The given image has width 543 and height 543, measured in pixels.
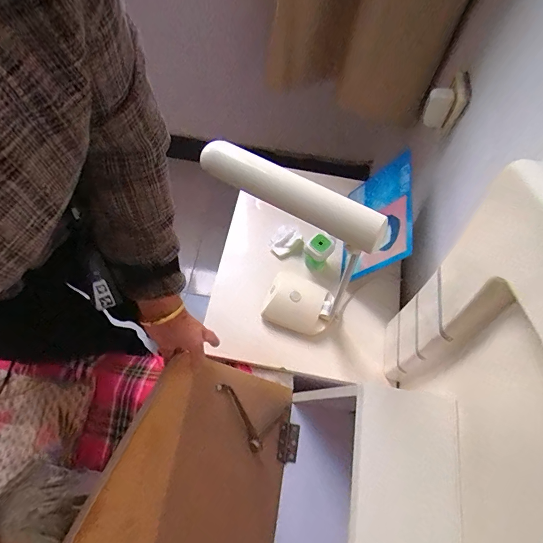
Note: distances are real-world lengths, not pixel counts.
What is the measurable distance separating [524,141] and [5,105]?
613mm

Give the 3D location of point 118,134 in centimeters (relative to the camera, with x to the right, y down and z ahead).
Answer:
(-13.2, -11.8, 32.1)

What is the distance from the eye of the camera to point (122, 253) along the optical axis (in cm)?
41.5

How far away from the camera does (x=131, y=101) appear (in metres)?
0.31

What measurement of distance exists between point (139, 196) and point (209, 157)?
14.6 cm

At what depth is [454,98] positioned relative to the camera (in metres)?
0.63

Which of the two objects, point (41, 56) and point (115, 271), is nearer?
point (41, 56)

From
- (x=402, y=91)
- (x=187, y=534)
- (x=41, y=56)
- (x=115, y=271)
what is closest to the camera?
(x=41, y=56)

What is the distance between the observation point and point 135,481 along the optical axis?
0.46 meters

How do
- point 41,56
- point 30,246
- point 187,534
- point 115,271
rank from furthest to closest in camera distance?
point 187,534, point 115,271, point 30,246, point 41,56

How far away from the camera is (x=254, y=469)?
595mm

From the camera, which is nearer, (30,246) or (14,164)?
(14,164)

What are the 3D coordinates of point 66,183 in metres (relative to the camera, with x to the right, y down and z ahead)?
(-0.136, -0.058, 0.246)

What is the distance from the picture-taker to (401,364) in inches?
25.47

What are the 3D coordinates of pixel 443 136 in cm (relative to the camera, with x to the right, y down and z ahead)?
(32.7, -25.6, 70.7)

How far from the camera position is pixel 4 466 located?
644 millimetres

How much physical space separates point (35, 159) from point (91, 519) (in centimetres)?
40.6

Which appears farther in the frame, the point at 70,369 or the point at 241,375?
the point at 70,369

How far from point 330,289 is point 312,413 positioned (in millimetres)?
241

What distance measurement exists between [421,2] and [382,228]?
1.375 ft

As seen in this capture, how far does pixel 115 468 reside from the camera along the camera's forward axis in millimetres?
448

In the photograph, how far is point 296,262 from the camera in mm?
792

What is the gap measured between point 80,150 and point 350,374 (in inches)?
24.32
